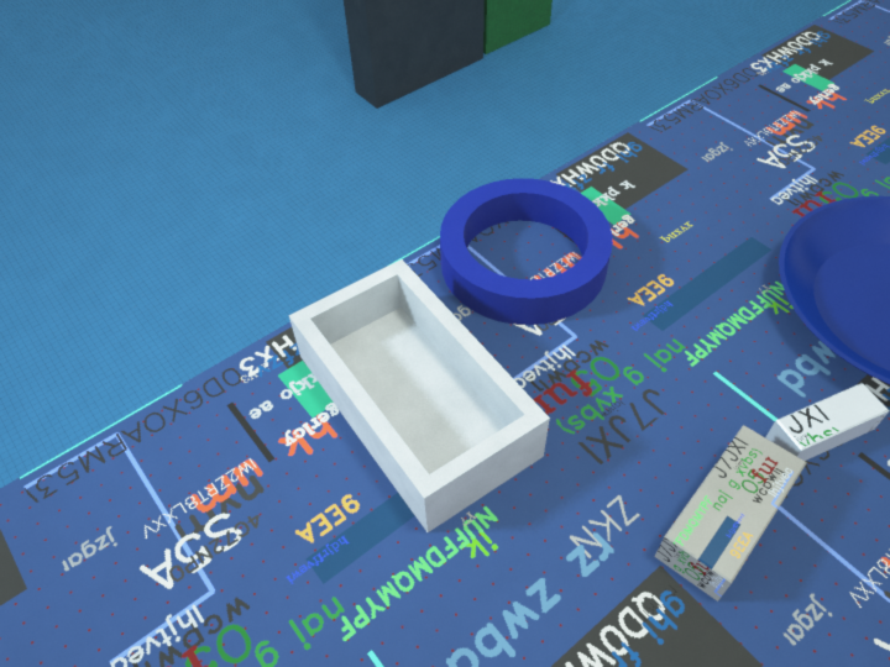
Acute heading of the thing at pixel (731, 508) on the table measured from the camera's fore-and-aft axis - 42°
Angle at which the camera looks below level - 51°
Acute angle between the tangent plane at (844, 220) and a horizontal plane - 37°
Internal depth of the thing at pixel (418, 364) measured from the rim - 2.8 cm
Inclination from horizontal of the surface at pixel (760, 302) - 0°
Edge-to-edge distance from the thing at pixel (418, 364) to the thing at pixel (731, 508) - 7.1 cm
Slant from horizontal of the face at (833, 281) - 0°
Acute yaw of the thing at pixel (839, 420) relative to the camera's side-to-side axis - 24°
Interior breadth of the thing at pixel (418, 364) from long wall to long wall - 5.5 cm
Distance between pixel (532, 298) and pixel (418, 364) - 7.5 cm
